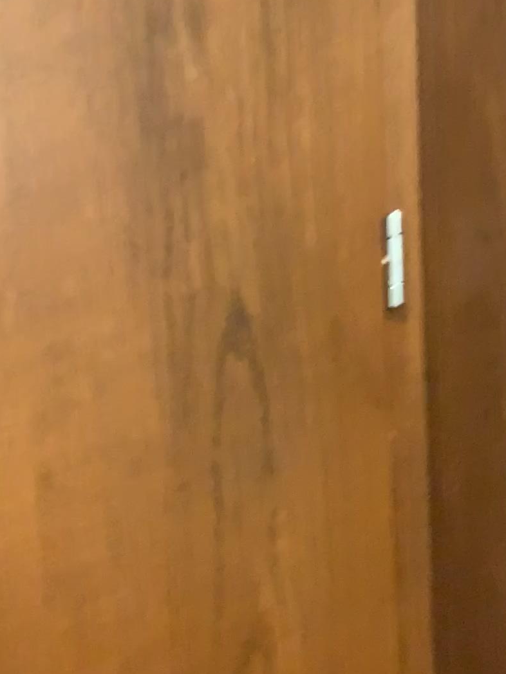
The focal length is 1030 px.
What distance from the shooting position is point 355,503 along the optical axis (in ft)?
3.22

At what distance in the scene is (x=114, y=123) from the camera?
875mm

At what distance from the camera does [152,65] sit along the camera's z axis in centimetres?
88

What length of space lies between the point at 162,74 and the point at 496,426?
1.40ft

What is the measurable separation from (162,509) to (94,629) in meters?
0.12

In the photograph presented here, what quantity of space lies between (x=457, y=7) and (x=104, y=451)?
0.49m

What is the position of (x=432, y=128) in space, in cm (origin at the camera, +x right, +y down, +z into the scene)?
(16, -19, 93)

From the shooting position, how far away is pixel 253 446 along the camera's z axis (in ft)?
3.09

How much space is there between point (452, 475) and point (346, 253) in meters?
0.23

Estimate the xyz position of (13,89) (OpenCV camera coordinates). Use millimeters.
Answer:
(-192, -198, 844)

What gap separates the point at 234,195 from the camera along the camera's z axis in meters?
0.92

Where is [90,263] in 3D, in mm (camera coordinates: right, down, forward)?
(-137, -62, 876)

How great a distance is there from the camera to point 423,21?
948 millimetres

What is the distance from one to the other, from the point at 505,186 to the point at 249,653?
0.49m

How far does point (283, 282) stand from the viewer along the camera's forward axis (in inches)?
37.0

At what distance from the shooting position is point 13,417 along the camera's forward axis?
0.86 metres

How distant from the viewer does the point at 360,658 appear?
1000mm

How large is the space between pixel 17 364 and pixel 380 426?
35 cm
